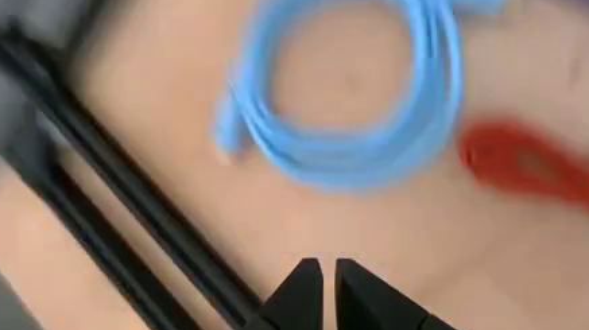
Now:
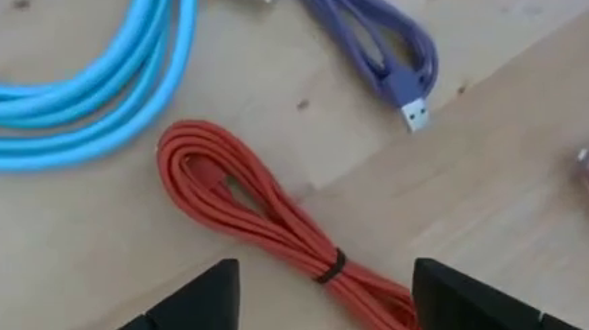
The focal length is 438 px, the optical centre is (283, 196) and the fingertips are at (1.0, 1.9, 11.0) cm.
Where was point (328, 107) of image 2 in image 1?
out of view
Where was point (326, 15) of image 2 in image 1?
out of view
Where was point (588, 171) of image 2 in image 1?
out of view
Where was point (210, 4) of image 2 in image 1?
[470, 34]
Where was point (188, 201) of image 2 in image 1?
[489, 179]
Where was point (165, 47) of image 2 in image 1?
[444, 81]
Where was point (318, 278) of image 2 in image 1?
out of view
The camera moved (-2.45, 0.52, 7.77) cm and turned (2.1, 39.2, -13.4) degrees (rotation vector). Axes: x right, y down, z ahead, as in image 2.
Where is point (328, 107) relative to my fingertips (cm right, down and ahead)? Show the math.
Same point in image 1: out of view, so can't triangulate
Depth by eye ≈ 20.3 cm
Right of the camera = (x - centre x) * depth / focal length = (328 - 283) * 20.3 / 438 = 2.1 cm
Down from the camera = (y - centre y) * depth / focal length = (107 - 196) * 20.3 / 438 = -4.1 cm
From the fingertips = (right, down, depth) - fingertips = (2.1, -4.1, 20.3) - (1.0, 1.9, 11.0) = (1.1, -6.0, 9.3) cm
Would closing now pinch that exact spot? no
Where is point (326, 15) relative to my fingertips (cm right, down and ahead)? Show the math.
Same point in image 1: out of view, so can't triangulate
Depth by eye ≈ 19.3 cm
Right of the camera = (x - centre x) * depth / focal length = (326 - 283) * 19.3 / 438 = 1.9 cm
Down from the camera = (y - centre y) * depth / focal length = (15 - 196) * 19.3 / 438 = -8.0 cm
From the fingertips = (right, down, depth) - fingertips = (1.9, -8.0, 19.3) - (1.0, 1.9, 11.0) = (0.9, -9.9, 8.3) cm
Would closing now pinch that exact spot? no
